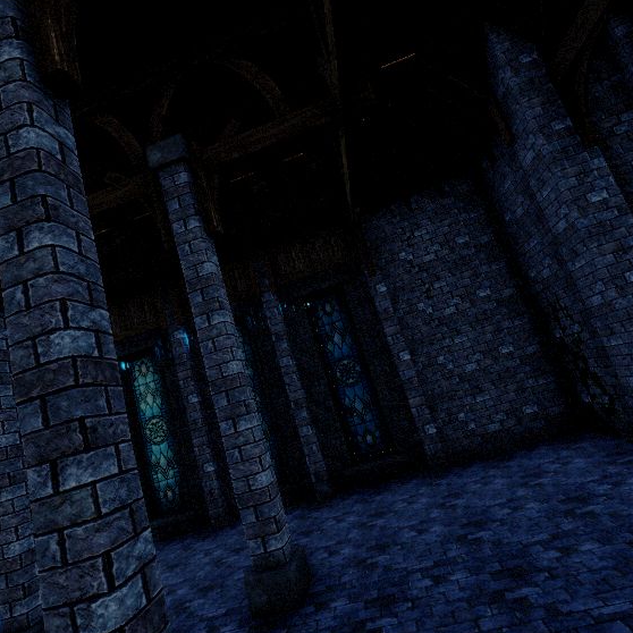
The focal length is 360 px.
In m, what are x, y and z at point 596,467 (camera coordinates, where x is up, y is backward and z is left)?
(-2.65, -6.33, -4.85)

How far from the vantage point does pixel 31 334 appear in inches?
92.8

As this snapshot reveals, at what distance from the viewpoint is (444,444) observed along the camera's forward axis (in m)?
9.08

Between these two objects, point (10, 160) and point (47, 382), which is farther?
point (10, 160)

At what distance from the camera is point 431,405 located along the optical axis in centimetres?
930

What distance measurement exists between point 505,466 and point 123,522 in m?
7.89

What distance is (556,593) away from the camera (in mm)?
3505

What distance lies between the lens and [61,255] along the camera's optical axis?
253 cm

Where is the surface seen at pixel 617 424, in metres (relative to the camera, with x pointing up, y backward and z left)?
(-2.23, -7.49, -6.13)

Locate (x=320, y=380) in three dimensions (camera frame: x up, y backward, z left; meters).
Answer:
(-1.81, -10.02, -0.09)

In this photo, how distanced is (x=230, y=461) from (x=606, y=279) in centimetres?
670

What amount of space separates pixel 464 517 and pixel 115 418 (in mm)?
5668

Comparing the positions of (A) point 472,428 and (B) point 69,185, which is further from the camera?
(A) point 472,428

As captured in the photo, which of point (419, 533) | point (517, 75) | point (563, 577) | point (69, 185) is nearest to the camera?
point (69, 185)

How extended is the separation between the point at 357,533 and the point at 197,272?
210 inches

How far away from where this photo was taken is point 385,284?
33.0ft

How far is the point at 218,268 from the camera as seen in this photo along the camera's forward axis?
19.7ft

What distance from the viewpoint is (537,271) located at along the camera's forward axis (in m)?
8.76

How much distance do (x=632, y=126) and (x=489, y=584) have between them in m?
8.02

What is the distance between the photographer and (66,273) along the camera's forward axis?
2.51m

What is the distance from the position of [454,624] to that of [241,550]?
5.07 metres

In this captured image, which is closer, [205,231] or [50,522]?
[50,522]

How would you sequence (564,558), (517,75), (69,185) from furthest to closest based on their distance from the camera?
1. (517,75)
2. (564,558)
3. (69,185)
